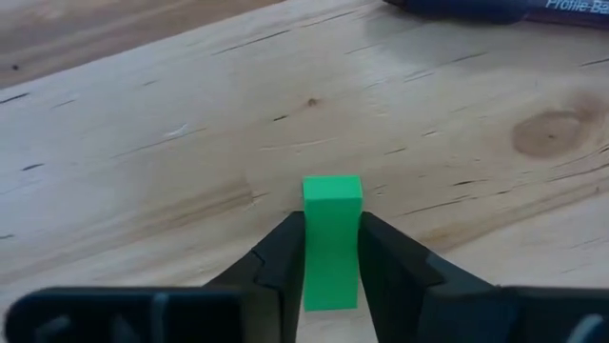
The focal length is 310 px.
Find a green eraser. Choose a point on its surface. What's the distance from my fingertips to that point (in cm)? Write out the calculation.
Where the fingertips would meet: at (335, 228), depth ≈ 11.0 cm
Green eraser: at (330, 191), depth ≈ 9.2 cm
Forward = object depth − fingertip depth = 9.2 − 11.0 = -1.8 cm
Right of the fingertips ≈ -0.3 cm
Down from the fingertips ≈ -1.4 cm
Straight-line distance = √(forward² + right² + down²) = √((-1.8)² + (-0.3)² + (-1.4)²) = 2.3 cm
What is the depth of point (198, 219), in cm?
9.5
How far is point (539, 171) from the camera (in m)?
0.10
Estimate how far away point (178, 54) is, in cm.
8.2
